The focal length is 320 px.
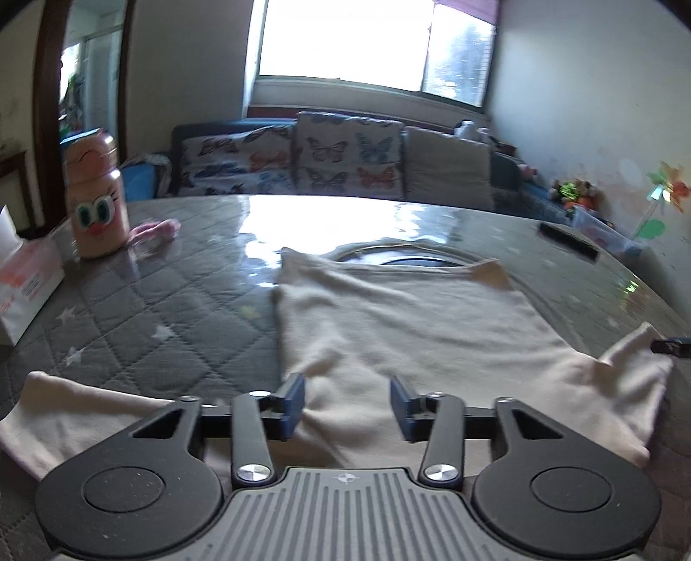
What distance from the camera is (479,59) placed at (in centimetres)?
217.1

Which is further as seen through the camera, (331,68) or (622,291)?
(331,68)

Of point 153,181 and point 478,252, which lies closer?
point 478,252

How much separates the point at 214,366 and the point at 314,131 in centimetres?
167.5

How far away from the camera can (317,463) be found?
160 mm

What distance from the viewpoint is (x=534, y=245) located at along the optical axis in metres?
0.525

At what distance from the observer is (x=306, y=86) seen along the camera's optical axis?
2.046m

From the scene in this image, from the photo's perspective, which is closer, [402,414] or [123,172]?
[402,414]

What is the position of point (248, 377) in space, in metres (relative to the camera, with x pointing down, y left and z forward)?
(0.053, 0.070, 0.214)

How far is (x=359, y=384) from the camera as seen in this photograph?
0.218 m

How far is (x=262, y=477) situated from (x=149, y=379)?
186 mm

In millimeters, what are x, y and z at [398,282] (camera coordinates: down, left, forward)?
(-23, -55, 347)

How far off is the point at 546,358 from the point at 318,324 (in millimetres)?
221

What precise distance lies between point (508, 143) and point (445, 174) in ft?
3.638

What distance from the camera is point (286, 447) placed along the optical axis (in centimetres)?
16.1

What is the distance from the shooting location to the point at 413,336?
10.79 inches

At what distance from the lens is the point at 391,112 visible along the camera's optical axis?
2.282 metres

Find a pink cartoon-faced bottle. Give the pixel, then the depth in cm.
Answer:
(96, 194), 27.2 cm
